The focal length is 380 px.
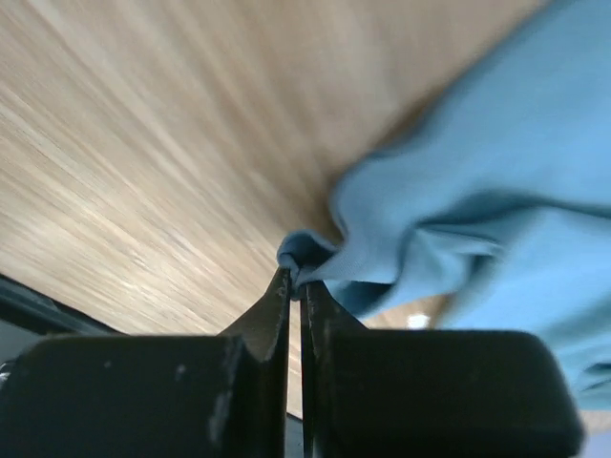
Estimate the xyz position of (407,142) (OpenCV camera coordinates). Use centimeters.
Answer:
(3.6, -3.2, 13.3)

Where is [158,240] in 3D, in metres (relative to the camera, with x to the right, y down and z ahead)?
(-0.061, 0.004, 0.155)

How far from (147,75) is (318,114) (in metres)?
0.052

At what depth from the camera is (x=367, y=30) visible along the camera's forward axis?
0.105 meters

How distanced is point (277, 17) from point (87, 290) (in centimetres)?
14.6

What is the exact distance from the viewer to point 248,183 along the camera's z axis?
0.140 m

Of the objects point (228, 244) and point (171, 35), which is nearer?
point (171, 35)

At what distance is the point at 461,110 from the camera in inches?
4.94

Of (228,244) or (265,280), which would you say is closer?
(228,244)

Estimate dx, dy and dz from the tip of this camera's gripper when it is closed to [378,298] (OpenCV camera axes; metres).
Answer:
(0.041, 0.017, 0.045)

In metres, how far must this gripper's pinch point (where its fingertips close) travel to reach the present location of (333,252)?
0.019

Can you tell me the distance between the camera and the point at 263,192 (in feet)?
0.470

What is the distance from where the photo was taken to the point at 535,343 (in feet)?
0.114

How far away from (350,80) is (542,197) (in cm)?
10.7

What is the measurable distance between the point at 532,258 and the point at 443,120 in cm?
10.5

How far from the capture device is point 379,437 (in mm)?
29

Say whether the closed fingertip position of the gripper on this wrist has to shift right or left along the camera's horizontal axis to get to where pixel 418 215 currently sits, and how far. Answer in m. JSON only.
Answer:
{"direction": "right", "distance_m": 0.051}

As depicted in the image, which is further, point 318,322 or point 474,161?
point 474,161

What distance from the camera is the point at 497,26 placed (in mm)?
108

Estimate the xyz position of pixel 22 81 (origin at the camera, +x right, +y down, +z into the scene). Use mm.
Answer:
(-79, -42, 103)

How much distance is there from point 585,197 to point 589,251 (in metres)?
0.040

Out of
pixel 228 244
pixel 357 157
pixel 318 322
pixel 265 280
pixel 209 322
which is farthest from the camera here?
pixel 209 322

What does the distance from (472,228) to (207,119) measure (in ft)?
0.400

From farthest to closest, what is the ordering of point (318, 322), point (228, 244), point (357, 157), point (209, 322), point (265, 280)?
point (209, 322)
point (265, 280)
point (228, 244)
point (357, 157)
point (318, 322)

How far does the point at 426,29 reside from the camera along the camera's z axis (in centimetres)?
10.7

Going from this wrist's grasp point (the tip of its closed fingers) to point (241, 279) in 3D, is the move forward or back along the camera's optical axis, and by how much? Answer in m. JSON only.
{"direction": "forward", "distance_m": 0.032}

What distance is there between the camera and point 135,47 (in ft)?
0.330
